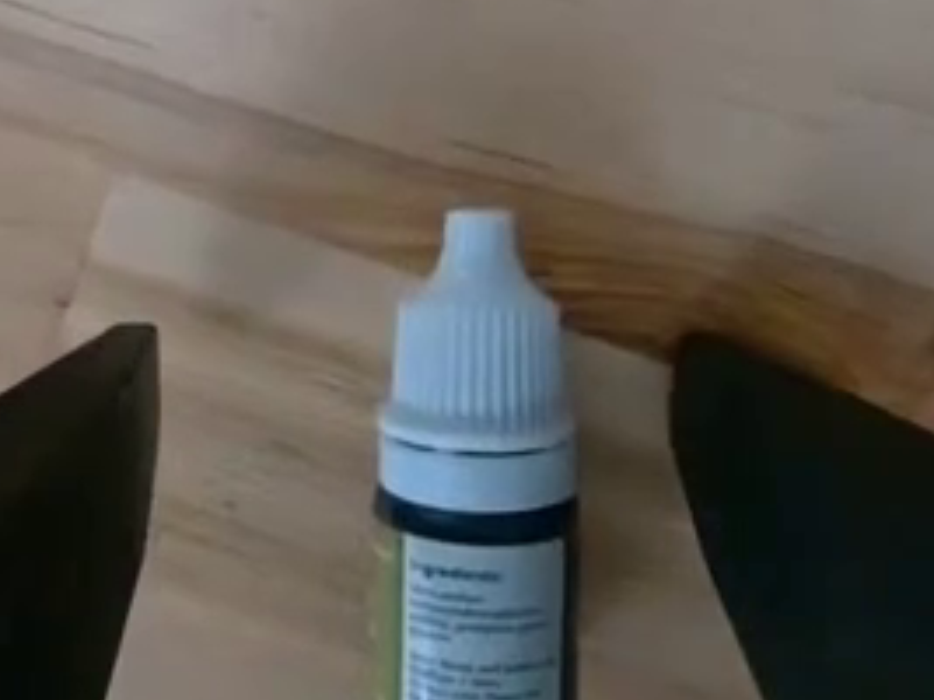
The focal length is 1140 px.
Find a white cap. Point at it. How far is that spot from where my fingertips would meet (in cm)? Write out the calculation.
Where the fingertips would meet: pixel (443, 392), depth ~ 11.0 cm
White cap: pixel (480, 404), depth ~ 10.0 cm
Forward = object depth - fingertip depth = 10.0 - 11.0 = -1.0 cm
Right of the fingertips ~ 0.2 cm
Down from the fingertips ~ -0.1 cm
Distance = sqrt(forward**2 + right**2 + down**2) = sqrt((-1.0)**2 + 0.2**2 + (-0.1)**2) = 1.0 cm
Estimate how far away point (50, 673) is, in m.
0.074
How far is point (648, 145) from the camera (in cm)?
11.5
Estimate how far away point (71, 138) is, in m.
0.123
